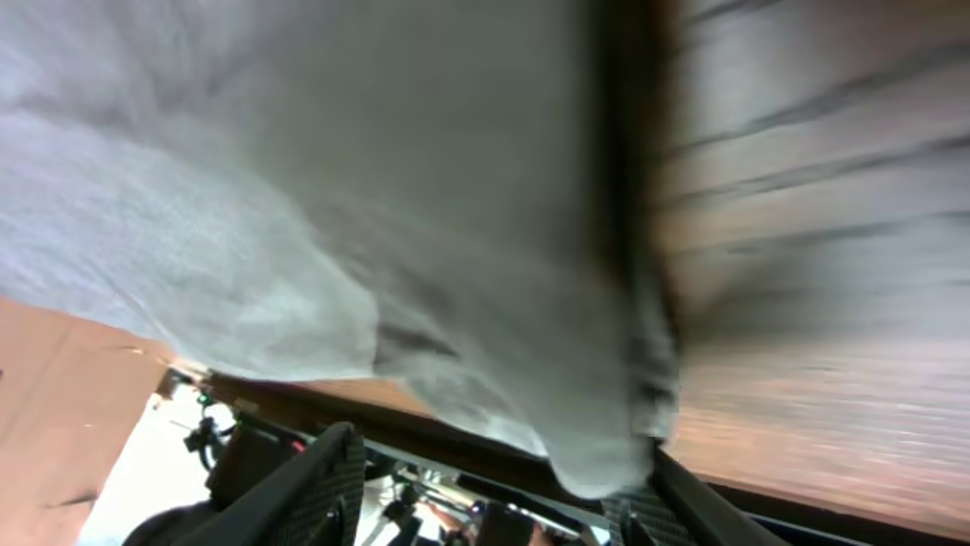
Input: tell me up or down in the wrist image to point at the grey cloth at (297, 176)
Output: Up
Input: So is the grey cloth left of the fingers, or right of them?
Output: Left
